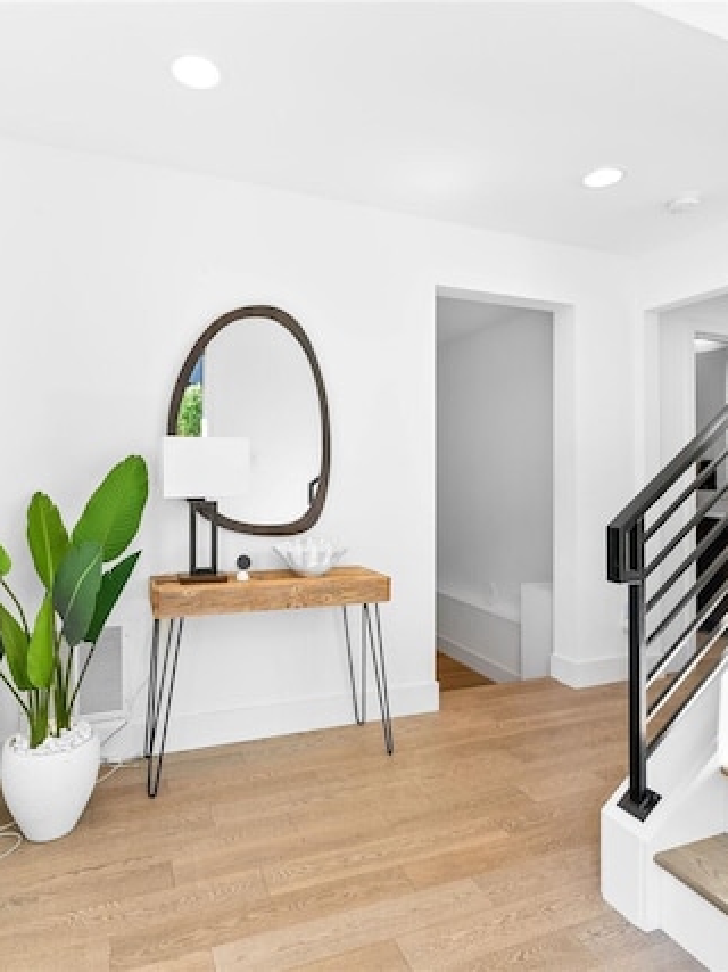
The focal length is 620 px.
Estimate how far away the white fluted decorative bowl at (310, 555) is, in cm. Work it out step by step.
Edge pixels: (275, 552), (347, 552)
Actual size ≈ 31.3 cm
Size in the image = 347 − 275 = 72 px
Depth = focal length × actual size / size in the image = 620 × 31.3 / 72 = 269.5 cm
